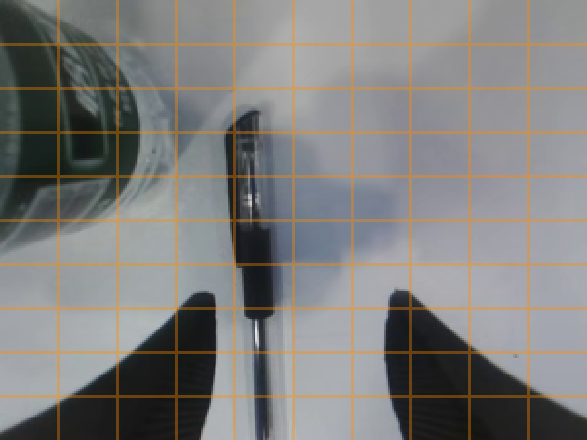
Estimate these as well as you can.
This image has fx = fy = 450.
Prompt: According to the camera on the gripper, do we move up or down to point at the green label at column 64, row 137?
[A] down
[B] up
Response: [B] up

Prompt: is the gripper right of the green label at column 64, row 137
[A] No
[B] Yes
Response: [B] Yes

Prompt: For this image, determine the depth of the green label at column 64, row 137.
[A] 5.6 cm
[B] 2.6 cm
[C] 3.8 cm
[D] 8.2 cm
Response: [D] 8.2 cm

